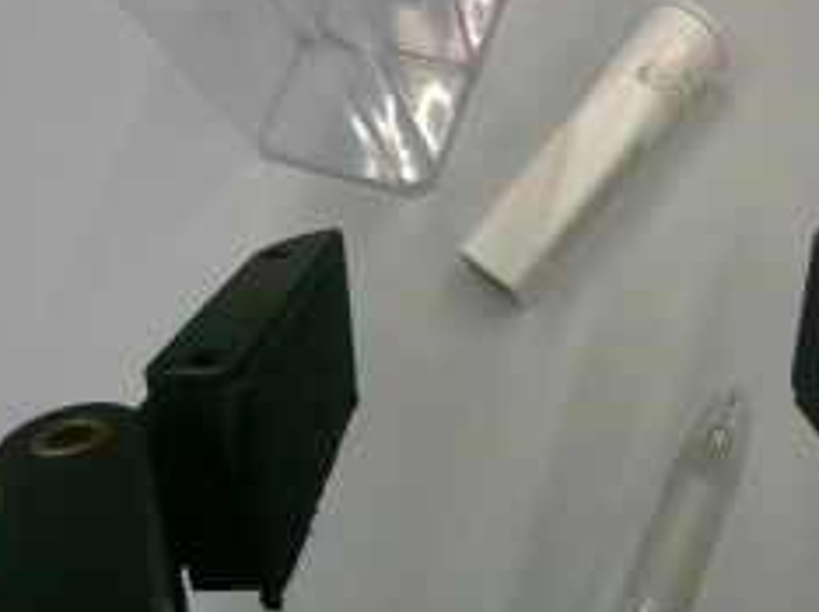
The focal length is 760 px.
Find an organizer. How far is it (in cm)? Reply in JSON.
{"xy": [316, 1], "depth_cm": 14.1}
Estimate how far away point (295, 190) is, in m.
0.228
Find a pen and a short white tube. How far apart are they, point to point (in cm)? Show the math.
Pen: at (666, 571), depth ≈ 18.7 cm
Short white tube: at (663, 68), depth ≈ 19.7 cm
Offset in the image plane ≈ 12.7 cm
Depth offset = 19.7 - 18.7 = 1.0 cm
Distance = √(offset in the image plane² + depth offset²) = √(12.7² + 1.0²) = 12.7 cm
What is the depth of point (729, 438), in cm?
19.4
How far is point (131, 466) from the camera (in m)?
0.069
